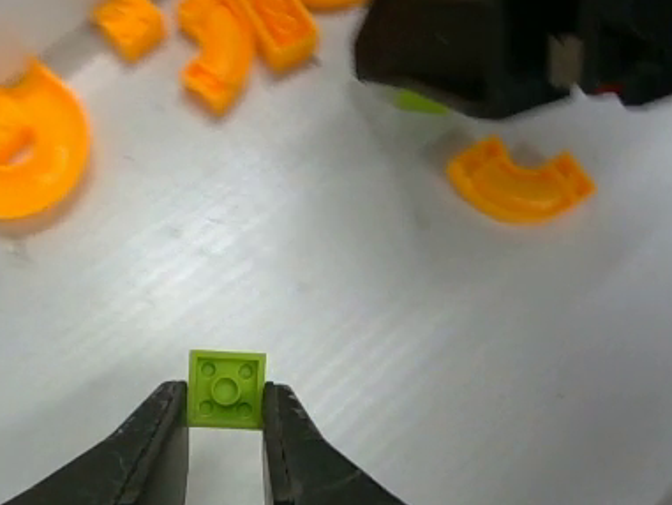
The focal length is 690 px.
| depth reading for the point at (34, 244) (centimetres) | 20 |
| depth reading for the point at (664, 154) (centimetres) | 24 |
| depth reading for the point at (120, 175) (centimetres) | 21 |
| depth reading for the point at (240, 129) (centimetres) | 22 |
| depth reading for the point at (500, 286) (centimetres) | 21 |
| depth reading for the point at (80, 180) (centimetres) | 20 |
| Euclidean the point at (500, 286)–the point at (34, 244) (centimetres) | 14 |
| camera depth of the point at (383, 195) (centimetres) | 22 |
